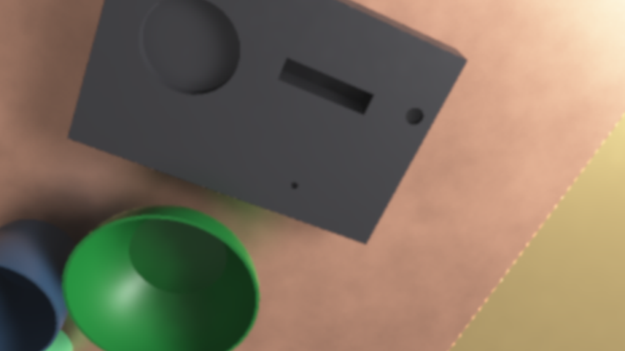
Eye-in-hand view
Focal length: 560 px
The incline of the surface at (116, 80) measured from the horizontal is 0 degrees.
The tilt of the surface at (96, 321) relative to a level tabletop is 76 degrees.
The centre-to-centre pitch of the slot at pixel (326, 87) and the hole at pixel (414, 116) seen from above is 5.2 centimetres.
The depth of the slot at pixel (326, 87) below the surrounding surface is 2.2 centimetres.
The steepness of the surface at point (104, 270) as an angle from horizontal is 55 degrees.
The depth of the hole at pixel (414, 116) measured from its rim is 0.5 centimetres.
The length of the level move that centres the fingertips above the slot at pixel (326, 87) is 2.2 centimetres.
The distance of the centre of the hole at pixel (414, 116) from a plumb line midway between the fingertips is 4.0 centimetres.
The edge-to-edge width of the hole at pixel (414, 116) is 1.0 centimetres.
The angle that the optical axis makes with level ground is 64 degrees.
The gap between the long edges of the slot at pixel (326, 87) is 1.3 centimetres.
